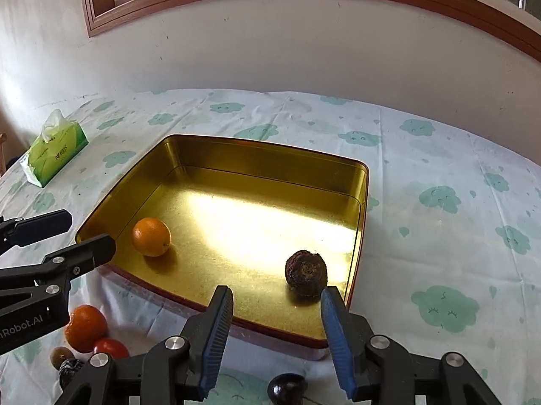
Question: Across, is the dark purple knobbly fruit near (304, 268) bigger than 80mm? (Y/N)
Answer: N

Question: What's the depth to the orange near (151, 238) in mm? Roughly is fine.
Answer: The camera is 212mm from the orange near (151, 238).

Question: Which one is closer to the lens, the dark glossy fruit near (285, 389) or the dark purple knobbly fruit near (304, 268), in this image?
Answer: I'd say the dark glossy fruit.

